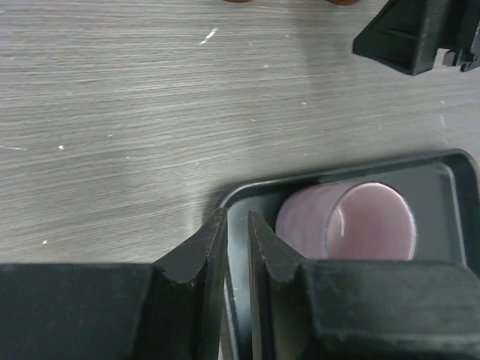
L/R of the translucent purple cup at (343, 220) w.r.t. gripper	right
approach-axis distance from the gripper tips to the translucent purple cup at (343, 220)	0.077 m
